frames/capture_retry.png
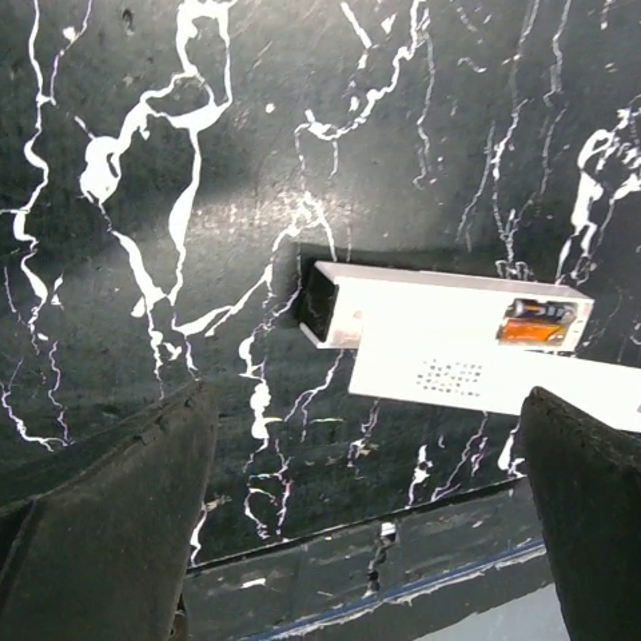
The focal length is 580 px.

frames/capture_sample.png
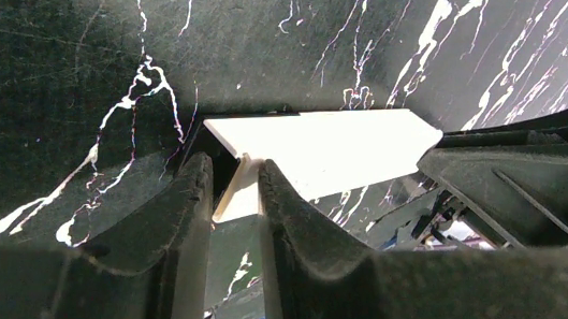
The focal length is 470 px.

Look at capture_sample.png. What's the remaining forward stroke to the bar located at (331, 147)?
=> Looks like 0.8 inches.
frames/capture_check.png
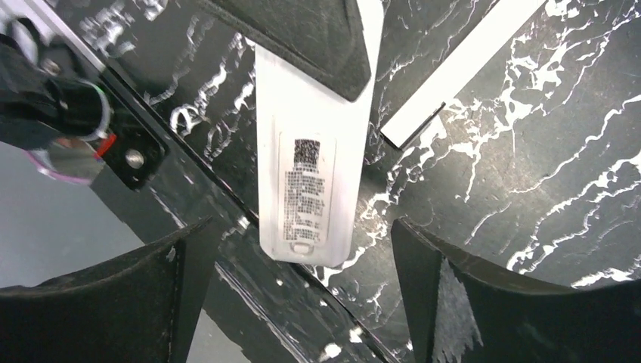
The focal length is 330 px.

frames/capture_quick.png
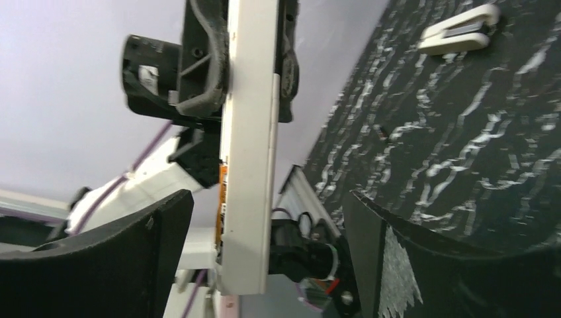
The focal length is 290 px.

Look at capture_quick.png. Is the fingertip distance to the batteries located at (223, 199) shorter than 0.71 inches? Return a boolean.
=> False
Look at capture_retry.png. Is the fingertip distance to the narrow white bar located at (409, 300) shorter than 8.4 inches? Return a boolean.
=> True
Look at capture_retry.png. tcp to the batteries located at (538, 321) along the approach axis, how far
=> Estimated 3.8 inches.
